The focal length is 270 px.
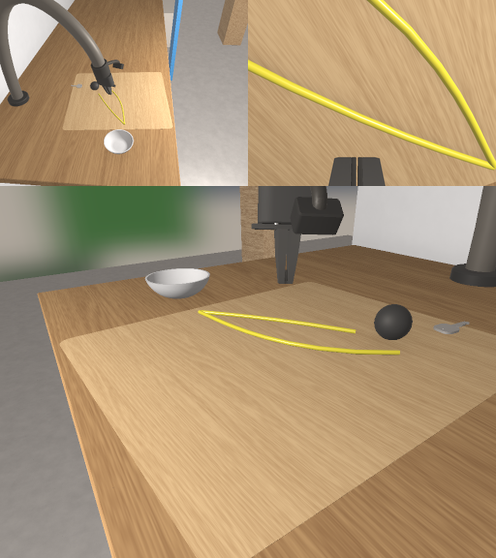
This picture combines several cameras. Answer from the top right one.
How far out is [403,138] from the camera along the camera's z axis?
0.595ft

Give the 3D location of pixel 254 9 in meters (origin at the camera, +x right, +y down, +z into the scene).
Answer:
(-0.057, -0.041, 0.129)

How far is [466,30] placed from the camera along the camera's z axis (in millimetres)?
148

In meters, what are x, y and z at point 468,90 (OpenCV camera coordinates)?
(0.060, -0.002, 0.172)

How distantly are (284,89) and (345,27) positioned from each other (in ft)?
0.170

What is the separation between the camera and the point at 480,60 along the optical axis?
0.160 metres

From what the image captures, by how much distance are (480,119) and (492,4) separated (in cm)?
7.9

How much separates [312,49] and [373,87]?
0.043 meters

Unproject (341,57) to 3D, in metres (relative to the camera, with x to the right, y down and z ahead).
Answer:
(-0.017, -0.019, 0.149)

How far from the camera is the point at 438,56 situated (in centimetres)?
15.5

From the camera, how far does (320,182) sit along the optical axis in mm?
207

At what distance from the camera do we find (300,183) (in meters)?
0.205

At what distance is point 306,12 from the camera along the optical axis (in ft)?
0.435

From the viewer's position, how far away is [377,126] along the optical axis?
173 mm

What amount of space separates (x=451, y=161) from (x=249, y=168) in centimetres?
15.0

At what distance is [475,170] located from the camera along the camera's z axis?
21.8cm
